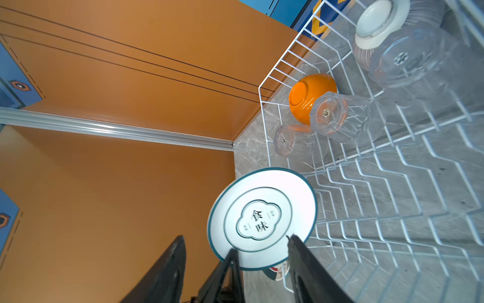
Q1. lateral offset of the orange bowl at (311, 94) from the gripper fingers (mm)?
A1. 166 mm right.

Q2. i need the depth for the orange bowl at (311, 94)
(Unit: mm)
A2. 365 mm.

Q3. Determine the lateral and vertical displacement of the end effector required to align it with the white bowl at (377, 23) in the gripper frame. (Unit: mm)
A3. 214 mm right, 127 mm up.

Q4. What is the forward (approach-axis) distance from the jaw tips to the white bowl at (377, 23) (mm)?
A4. 239 mm.

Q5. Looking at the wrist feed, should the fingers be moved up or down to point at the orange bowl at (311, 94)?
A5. Up.

